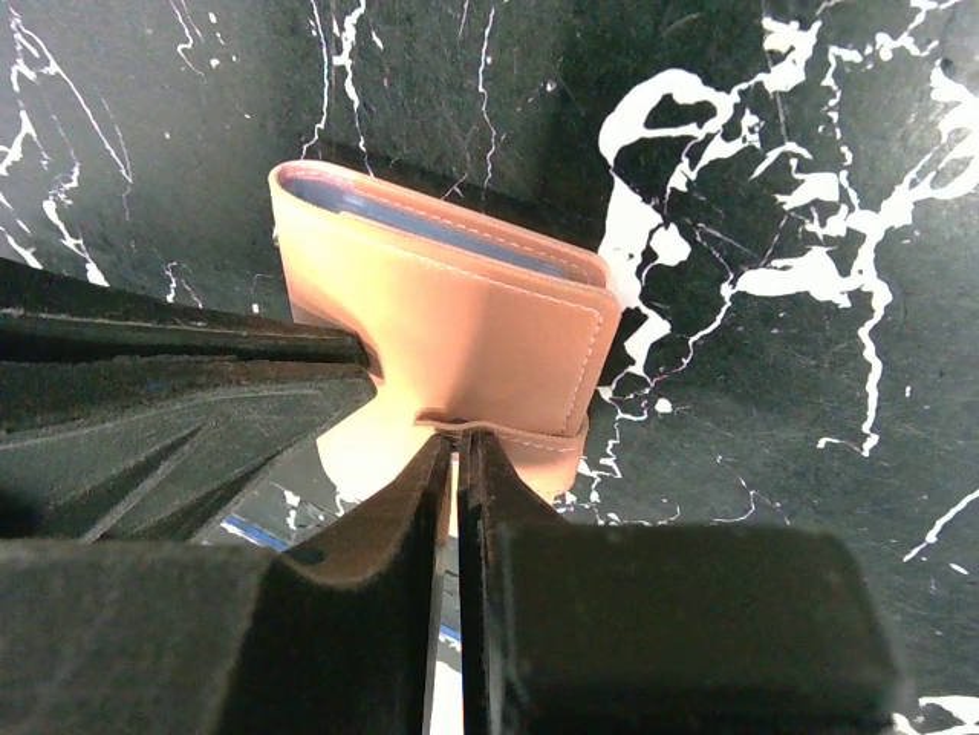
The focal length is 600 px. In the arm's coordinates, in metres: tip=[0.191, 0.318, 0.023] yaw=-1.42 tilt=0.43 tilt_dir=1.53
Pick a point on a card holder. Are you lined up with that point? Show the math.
Card holder: pixel (484, 320)
Spot straight below the gripper: (457, 441)
Offset right in the picture ≈ 0.005 m
Offset up in the picture ≈ 0.039 m
Picture right, in the arm's axes = (cos(yaw), sin(yaw)) = (cos(-1.42), sin(-1.42)) = (0.150, -0.989)
Picture up, in the arm's axes = (-sin(yaw), cos(yaw)) = (0.989, 0.150)
Move = offset right × picture right + offset up × picture up = 0.005 × (0.150, -0.989) + 0.039 × (0.989, 0.150) = (0.039, 0.001) m
Goal = tip + move = (0.191, 0.318) + (0.039, 0.001) = (0.230, 0.319) m
Length of the move = √(0.039² + 0.001²) = 0.039 m
Lined up (within 0.02 m)? 0.039 ≥ 0.02, so no
